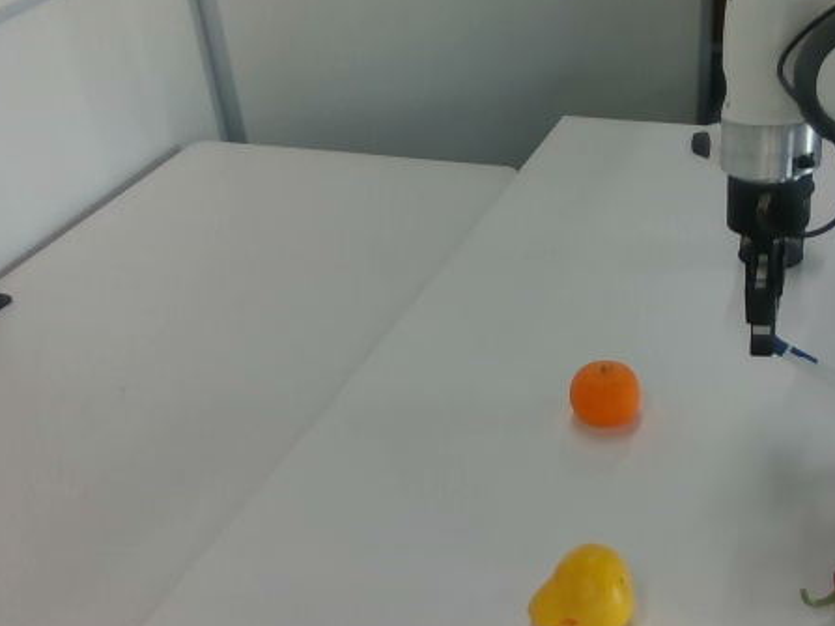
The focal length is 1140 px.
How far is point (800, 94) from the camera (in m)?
0.88
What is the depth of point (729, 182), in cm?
102.7
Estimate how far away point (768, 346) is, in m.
1.09
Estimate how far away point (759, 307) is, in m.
1.04
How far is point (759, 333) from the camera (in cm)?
108.1
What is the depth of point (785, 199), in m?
1.00
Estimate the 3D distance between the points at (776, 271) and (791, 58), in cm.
19.4
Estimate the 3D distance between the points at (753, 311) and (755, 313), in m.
0.02
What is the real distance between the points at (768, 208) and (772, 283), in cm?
6.6
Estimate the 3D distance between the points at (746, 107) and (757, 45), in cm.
5.3
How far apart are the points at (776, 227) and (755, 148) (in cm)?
7.5
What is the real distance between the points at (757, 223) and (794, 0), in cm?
18.9
